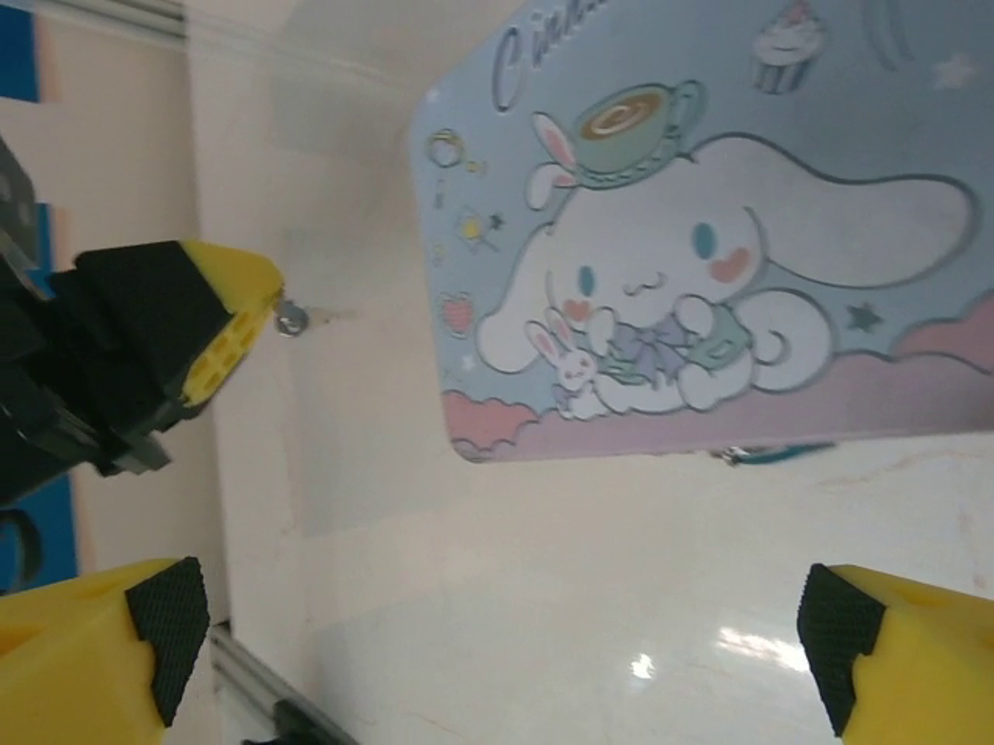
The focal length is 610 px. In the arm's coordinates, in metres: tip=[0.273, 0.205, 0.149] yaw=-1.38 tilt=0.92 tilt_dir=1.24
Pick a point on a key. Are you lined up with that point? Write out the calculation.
Key: at (289, 318)
Where the gripper would land if lowered vertically: (842, 465)
Error right in the image ≈ -0.416 m
Error up in the image ≈ 0.053 m
Image right, in the arm's axes = (cos(yaw), sin(yaw)) = (cos(-1.38), sin(-1.38)) = (0.190, -0.982)
Image up, in the arm's axes = (-sin(yaw), cos(yaw)) = (0.982, 0.190)
Move = error right · image right + error up · image up = -0.416 · (0.190, -0.982) + 0.053 · (0.982, 0.190) = (-0.027, 0.419) m
New position = tip + move = (0.273, 0.205) + (-0.027, 0.419) = (0.246, 0.624) m
Length of the move = √((-0.027)² + 0.419²) = 0.420 m
Lined up (within 0.02 m)? 0.420 ≥ 0.02, so no
